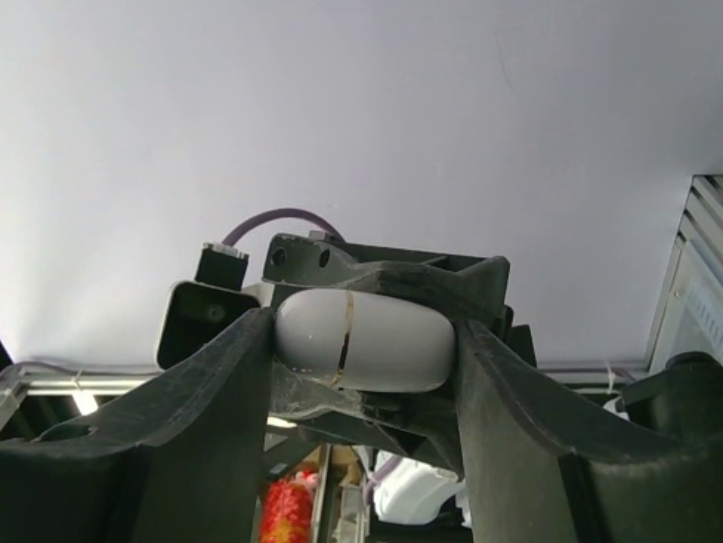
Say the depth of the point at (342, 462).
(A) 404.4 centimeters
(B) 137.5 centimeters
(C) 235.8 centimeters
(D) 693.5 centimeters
A

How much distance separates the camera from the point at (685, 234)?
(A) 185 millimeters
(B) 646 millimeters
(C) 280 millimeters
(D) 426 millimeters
B

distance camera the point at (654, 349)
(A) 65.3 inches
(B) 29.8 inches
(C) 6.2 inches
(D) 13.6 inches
B

